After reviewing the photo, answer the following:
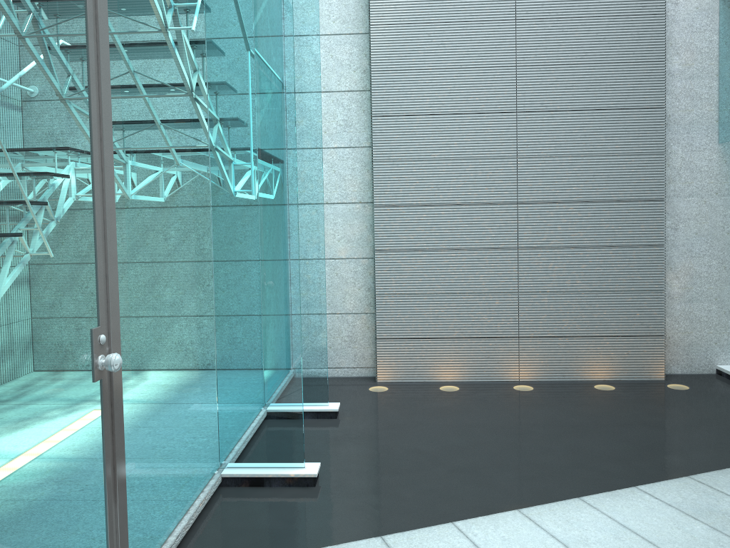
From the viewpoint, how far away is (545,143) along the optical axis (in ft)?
14.2

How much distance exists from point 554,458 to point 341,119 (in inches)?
107

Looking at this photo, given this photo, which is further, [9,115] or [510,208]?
[510,208]

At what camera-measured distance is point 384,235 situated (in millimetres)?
4406

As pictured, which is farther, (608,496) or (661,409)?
(661,409)

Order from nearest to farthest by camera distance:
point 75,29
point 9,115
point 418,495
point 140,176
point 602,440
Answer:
1. point 9,115
2. point 75,29
3. point 140,176
4. point 418,495
5. point 602,440

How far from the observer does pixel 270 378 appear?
2757 millimetres

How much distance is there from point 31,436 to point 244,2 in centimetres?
197

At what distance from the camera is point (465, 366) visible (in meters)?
4.43

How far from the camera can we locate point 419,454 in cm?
307

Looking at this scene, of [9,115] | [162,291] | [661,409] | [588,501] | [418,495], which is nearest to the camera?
[9,115]

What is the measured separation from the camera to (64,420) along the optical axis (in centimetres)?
153

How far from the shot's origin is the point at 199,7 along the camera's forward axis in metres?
2.62

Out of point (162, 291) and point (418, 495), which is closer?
point (162, 291)

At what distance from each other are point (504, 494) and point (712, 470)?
0.99 m

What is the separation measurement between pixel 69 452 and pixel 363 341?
3.18m

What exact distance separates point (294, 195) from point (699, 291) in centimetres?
327

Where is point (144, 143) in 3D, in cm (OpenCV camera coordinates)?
(-71, -35, 203)

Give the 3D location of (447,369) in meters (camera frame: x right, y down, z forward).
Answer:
(0.58, 0.82, 4.44)

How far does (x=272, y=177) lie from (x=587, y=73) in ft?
8.61

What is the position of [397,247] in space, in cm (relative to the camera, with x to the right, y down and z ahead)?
(23, -3, 442)

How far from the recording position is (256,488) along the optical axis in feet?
8.90

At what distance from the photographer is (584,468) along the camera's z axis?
9.37 feet
